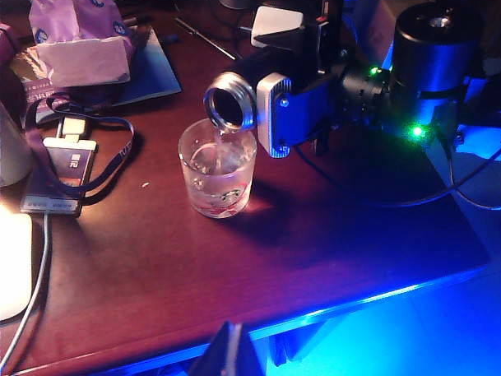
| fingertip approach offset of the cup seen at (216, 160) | 32 cm |
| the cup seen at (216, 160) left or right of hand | Left |
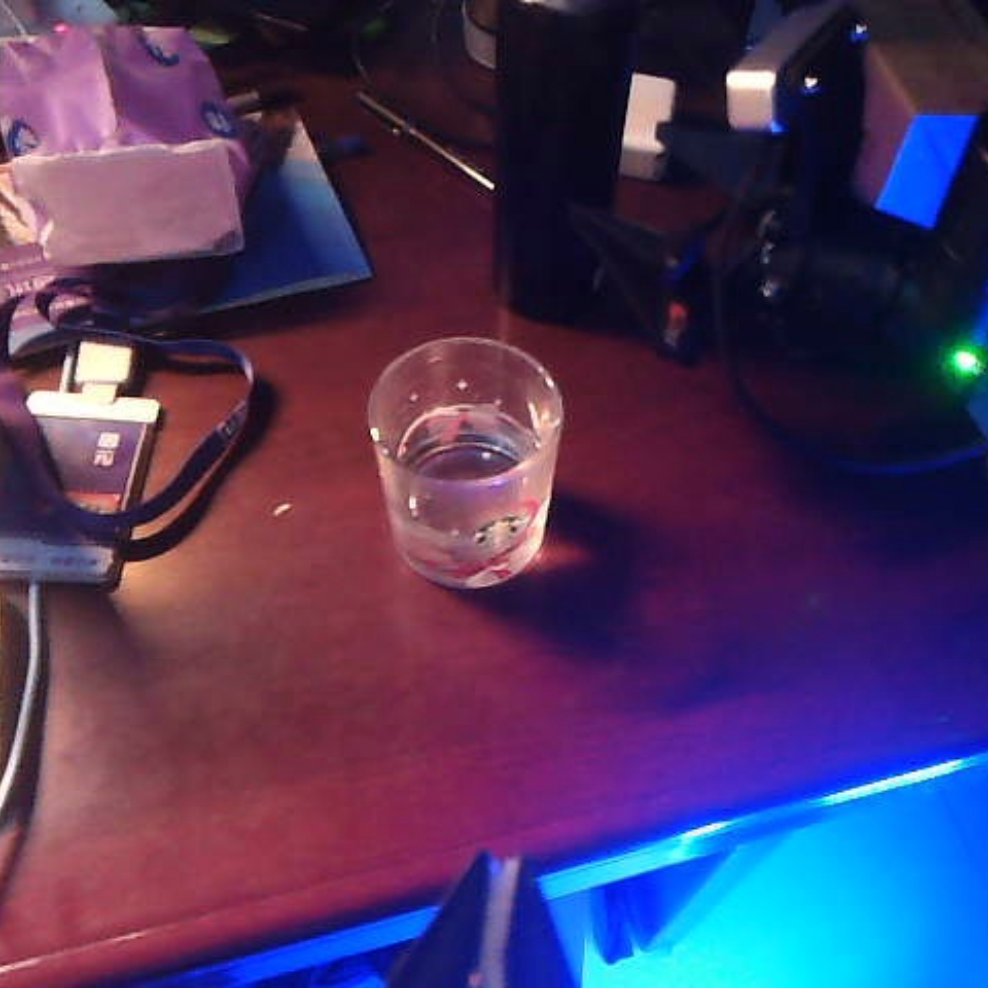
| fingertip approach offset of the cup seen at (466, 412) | 32 cm |
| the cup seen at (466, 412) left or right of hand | Left |
